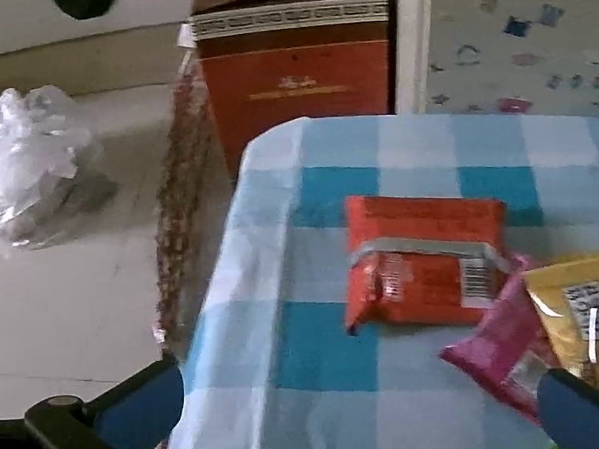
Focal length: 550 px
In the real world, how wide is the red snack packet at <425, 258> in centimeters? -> 8.8 cm
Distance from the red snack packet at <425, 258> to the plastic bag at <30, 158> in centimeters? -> 57.4 cm
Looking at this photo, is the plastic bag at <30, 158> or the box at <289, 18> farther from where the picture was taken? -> The plastic bag
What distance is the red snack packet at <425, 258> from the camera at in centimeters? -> 30.2 cm
